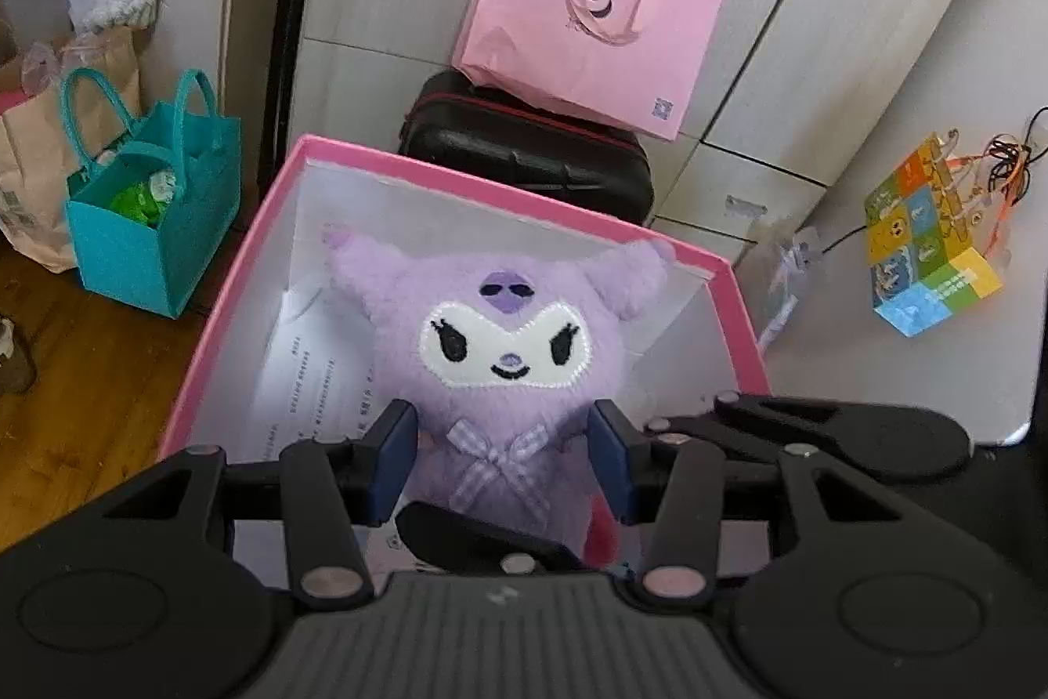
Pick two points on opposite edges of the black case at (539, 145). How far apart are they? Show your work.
True size: about 34.7 cm
Edge pixels: (413, 108), (650, 178)
Apparent size = sqrt((650 - 413)^2 + (178 - 108)^2) = 247 px
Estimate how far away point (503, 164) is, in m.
0.75
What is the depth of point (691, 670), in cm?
4.6
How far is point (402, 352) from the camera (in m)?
0.16
